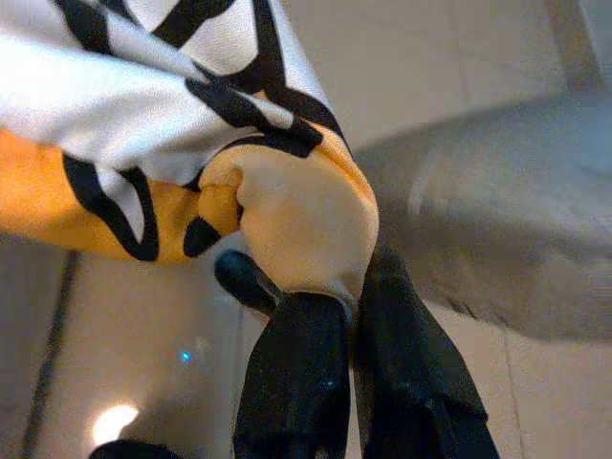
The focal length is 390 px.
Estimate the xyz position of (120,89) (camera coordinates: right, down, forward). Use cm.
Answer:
(-4.0, -3.0, 8.2)

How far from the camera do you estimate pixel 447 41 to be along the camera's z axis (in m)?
0.879

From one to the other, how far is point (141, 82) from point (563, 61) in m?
1.129

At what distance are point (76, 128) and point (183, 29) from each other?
34 mm

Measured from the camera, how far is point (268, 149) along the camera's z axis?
7.7cm

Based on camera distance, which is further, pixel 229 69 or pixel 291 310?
pixel 229 69

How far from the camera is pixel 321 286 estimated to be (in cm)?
7.2

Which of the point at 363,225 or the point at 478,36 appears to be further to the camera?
the point at 478,36

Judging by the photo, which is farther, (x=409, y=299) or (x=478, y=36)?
(x=478, y=36)

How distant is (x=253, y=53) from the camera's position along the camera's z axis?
0.291 feet

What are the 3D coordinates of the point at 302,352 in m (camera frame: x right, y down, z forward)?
(-0.001, 0.019, 0.063)

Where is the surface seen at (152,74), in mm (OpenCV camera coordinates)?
(-33, -33, 82)

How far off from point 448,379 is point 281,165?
0.047 m

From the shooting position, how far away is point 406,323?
67 millimetres

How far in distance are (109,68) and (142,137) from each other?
0.015m

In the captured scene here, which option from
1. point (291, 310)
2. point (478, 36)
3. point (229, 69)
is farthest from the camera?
point (478, 36)

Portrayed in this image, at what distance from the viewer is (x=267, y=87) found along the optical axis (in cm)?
8.9

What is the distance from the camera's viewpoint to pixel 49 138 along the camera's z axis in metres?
0.091

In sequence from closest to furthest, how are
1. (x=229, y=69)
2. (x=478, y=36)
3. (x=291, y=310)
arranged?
(x=291, y=310) → (x=229, y=69) → (x=478, y=36)

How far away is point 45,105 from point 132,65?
0.022 metres

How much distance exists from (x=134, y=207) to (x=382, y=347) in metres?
0.077

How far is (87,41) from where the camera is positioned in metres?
0.081

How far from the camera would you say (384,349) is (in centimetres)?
6.4
